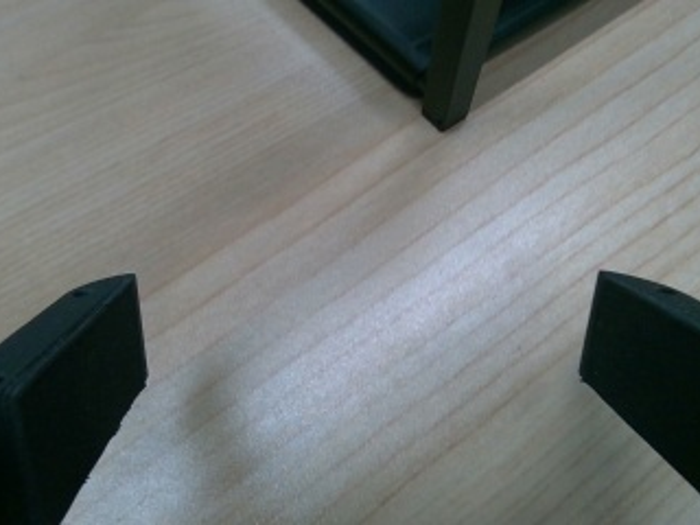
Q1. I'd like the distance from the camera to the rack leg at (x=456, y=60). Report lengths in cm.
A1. 15 cm.

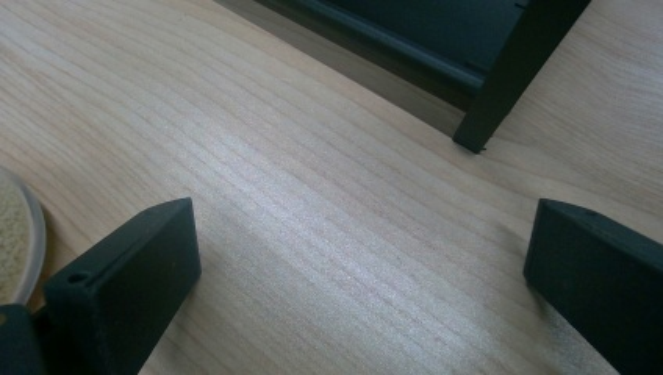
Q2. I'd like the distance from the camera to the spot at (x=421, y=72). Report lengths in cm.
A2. 14 cm.

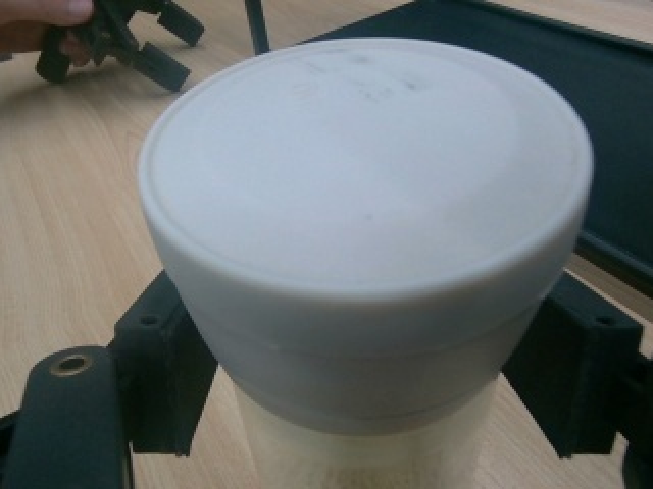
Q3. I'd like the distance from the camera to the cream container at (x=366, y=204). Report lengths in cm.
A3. 6 cm.

